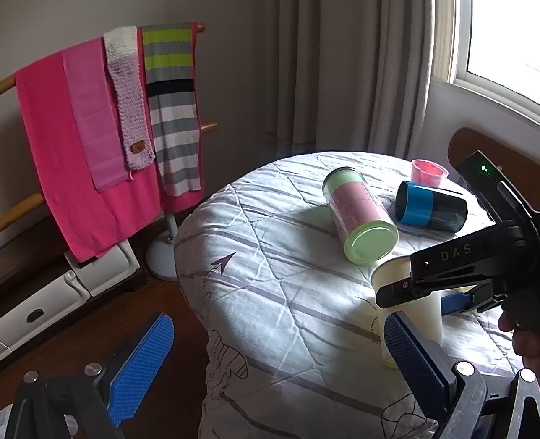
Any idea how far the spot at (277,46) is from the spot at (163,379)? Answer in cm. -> Approx. 154.5 cm.
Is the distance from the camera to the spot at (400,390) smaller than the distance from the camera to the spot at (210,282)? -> Yes.
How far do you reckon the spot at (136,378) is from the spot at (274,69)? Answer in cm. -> Approx. 138.1 cm.
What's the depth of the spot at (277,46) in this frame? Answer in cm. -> Approx. 108.9 cm.
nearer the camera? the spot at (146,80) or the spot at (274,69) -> The spot at (146,80).
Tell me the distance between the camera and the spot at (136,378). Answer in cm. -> Approx. 7.1 cm.
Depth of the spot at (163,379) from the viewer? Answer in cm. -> Approx. 75.2 cm.
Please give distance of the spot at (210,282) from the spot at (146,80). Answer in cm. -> Approx. 85.1 cm.
